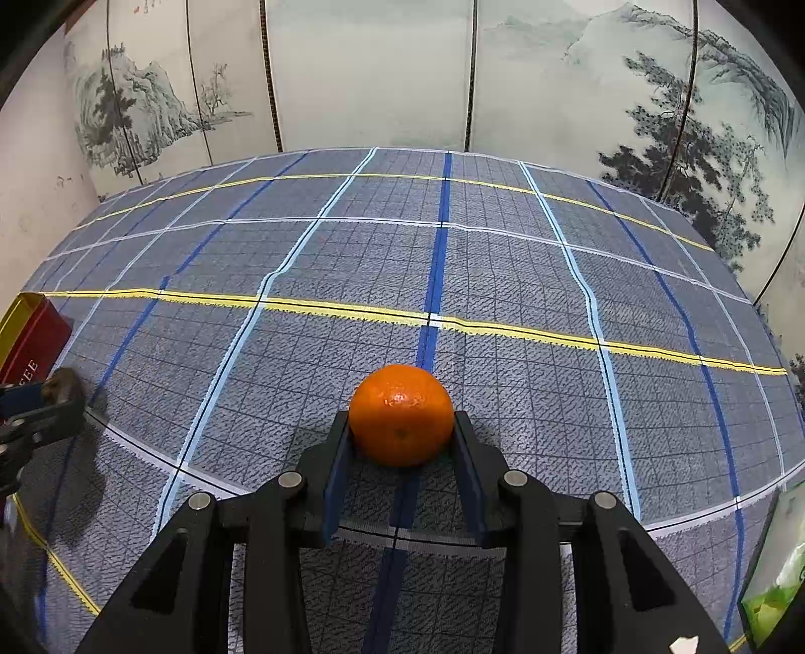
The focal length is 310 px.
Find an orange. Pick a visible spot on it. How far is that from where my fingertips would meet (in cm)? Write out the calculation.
Where the fingertips would meet: at (402, 426), depth: about 12.9 cm
Orange: at (401, 412), depth: about 9.8 cm
Ahead = object depth - fingertip depth = 9.8 - 12.9 = -3.1 cm
Right of the fingertips: about -0.1 cm
Down from the fingertips: about -1.4 cm
Total distance = sqrt(ahead^2 + right^2 + down^2) = sqrt((-3.1)^2 + (-0.1)^2 + (-1.4)^2) = 3.4 cm
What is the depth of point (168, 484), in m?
0.103
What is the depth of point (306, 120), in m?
0.614
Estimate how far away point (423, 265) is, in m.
0.195
